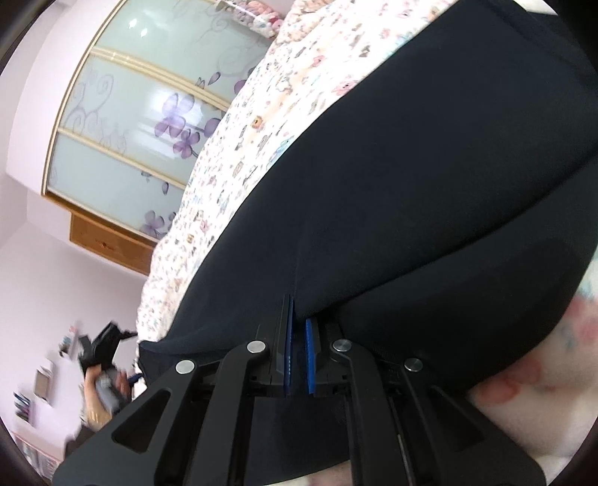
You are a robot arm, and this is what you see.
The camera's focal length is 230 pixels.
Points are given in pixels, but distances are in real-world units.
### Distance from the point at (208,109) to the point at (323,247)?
roughly 207.9 cm

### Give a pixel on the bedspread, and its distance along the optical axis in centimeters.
(262,112), 32.4 cm

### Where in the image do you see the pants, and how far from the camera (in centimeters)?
(430,180), 7.9 cm

